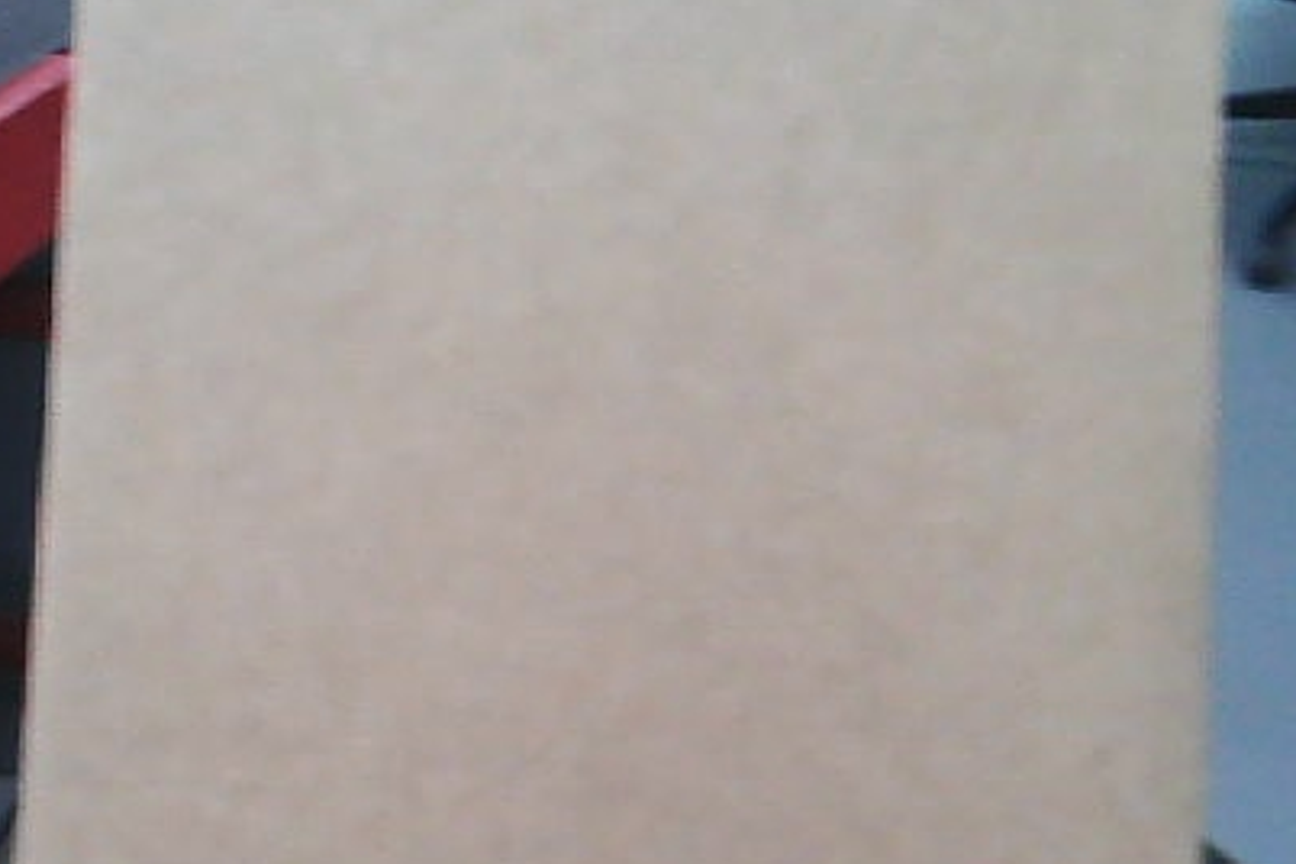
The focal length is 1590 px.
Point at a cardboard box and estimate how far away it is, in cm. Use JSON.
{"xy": [623, 530], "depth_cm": 7.4}
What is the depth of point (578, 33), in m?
0.076
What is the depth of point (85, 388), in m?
0.075
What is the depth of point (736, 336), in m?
0.074
